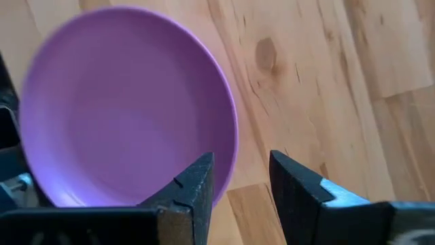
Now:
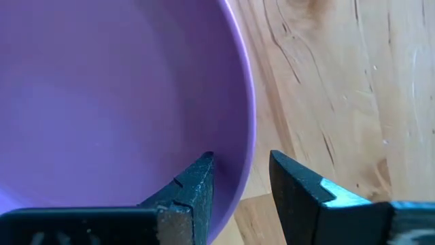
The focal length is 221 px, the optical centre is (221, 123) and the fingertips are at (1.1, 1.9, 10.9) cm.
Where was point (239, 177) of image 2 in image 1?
[228, 170]
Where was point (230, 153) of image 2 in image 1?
[222, 153]
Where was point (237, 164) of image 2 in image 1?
[227, 161]
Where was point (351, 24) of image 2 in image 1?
[296, 85]
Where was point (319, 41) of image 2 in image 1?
[279, 94]
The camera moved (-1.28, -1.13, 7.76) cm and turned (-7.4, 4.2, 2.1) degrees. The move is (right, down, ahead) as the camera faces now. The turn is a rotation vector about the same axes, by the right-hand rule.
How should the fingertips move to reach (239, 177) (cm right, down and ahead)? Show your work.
Same point in image 1: (228, 170)
Lens distortion: small
Corrected for the turn = (228, 170) rotated by (7.4, -4.2, -2.1) degrees = (213, 141)
Shift in y = 141 - 177 = -36 px
Pixels from centre = 141 - 123 = 18 px
Depth = (focal length * move down - pixels from centre * move ahead) / shift = (221 * (-1.13) - 18 * 7.76) / (-36) = (-249.73 - 139.68) / (-36) = -389.41 / (-36) = 10.8 cm
Right of the camera = (x - centre x) * depth / focal length = (239 - 221) * 10.8 / 221 = 0.9 cm
Down from the camera = (y - centre y) * depth / focal length = (177 - 123) * 10.8 / 221 = 2.6 cm
Offset = (right, down, depth) - fingertips = (0.9, 2.6, 10.8) - (1.1, 1.9, 10.9) = (-0.2, 0.7, -0.1) cm
If I closed now, would that point be between the fingertips? yes
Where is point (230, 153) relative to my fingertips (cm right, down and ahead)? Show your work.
Same point in image 1: (222, 153)
Lens distortion: small
Corrected for the turn = (222, 153) rotated by (7.4, -4.2, -2.1) degrees = (206, 125)
Shift in y = 125 - 153 = -28 px
Pixels from centre = 125 - 123 = 2 px
Depth = (focal length * move down - pixels from centre * move ahead) / shift = (221 * (-1.13) - 2 * 7.76) / (-28) = (-249.73 - 15.52) / (-28) = -265.25 / (-28) = 9.5 cm
Right of the camera = (x - centre x) * depth / focal length = (230 - 221) * 9.5 / 221 = 0.4 cm
Down from the camera = (y - centre y) * depth / focal length = (153 - 123) * 9.5 / 221 = 1.3 cm
Offset = (right, down, depth) - fingertips = (0.4, 1.3, 9.5) - (1.1, 1.9, 10.9) = (-0.7, -0.6, -1.4) cm
If I closed now, would that point be between the fingertips? maybe
